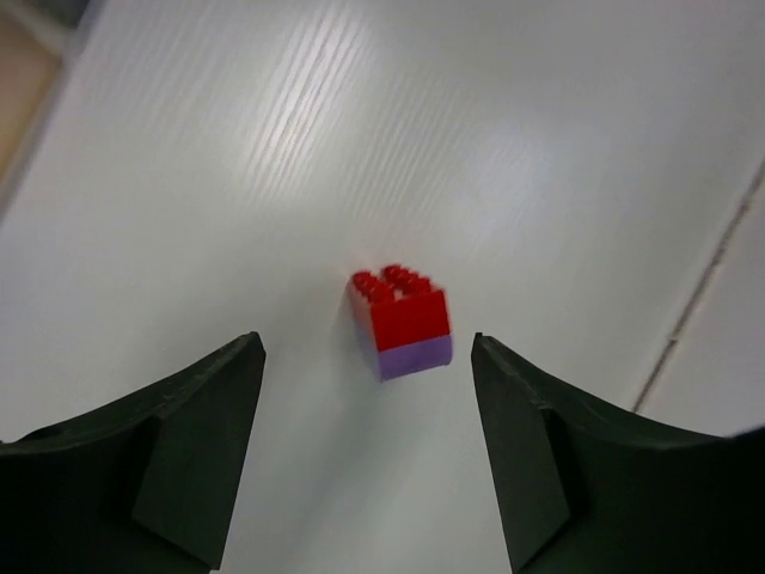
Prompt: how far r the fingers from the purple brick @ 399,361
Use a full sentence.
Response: Right now, the purple brick @ 399,361 is 0.045 m from the gripper tips.

